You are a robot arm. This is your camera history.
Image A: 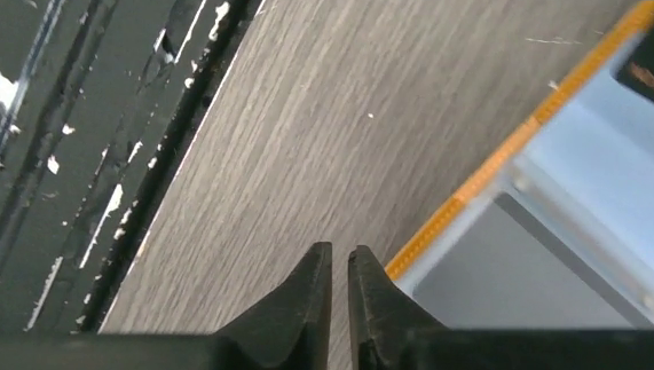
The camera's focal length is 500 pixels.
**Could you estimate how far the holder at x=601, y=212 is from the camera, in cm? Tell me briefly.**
Its depth is about 18.5 cm.

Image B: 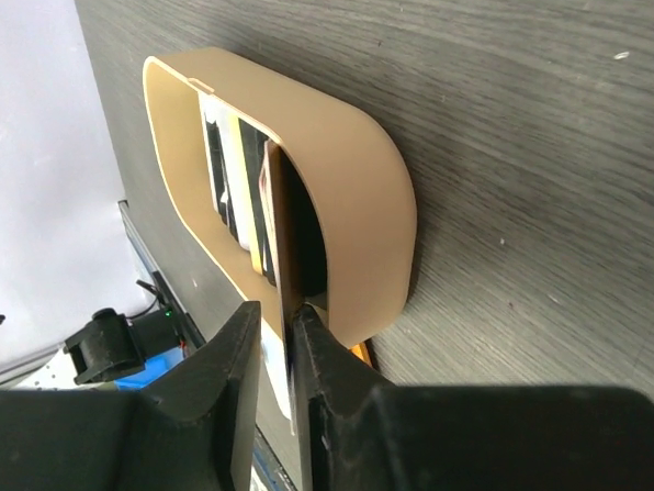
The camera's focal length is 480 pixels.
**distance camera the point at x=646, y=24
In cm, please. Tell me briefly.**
The depth is 9.8 cm.

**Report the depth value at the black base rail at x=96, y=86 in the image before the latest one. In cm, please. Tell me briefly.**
Around 20.1 cm.

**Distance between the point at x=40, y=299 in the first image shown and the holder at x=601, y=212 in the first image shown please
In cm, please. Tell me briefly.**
23.5 cm or so.

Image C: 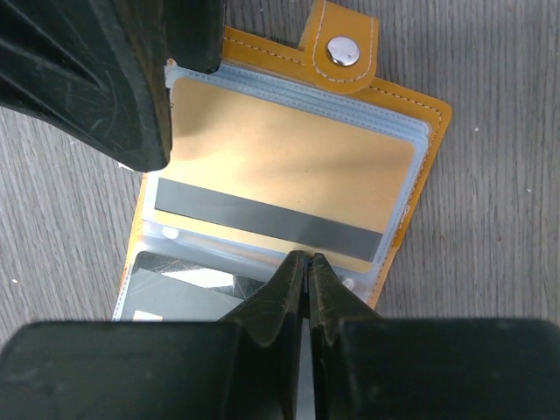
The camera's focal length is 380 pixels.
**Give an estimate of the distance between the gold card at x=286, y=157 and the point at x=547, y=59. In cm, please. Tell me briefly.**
It comes to 10.1 cm.

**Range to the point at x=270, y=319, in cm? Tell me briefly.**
Depth: 8.1 cm.

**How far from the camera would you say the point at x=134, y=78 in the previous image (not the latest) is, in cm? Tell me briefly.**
Depth: 45.5 cm.

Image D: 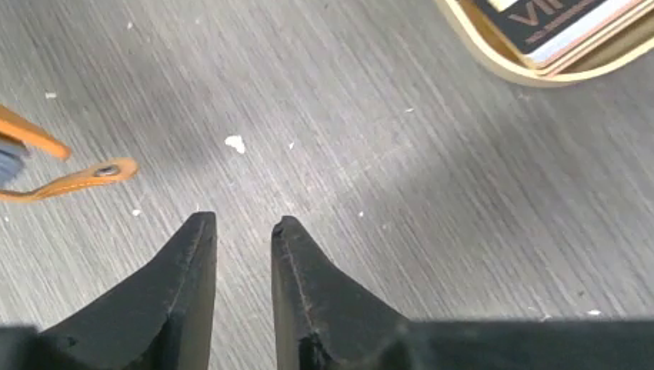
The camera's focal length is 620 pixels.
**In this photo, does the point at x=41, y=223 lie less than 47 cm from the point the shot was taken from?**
yes

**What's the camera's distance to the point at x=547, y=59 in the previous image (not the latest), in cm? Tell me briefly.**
Estimated at 12.9 cm.

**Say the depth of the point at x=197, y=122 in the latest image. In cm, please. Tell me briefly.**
Its depth is about 29.6 cm.

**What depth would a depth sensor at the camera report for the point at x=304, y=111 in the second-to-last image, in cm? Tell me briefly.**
13.0 cm.

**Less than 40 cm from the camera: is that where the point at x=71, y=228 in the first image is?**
yes

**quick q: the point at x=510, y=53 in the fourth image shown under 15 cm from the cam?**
no

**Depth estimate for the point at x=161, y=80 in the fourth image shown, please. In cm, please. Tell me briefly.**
The depth is 29.8 cm.

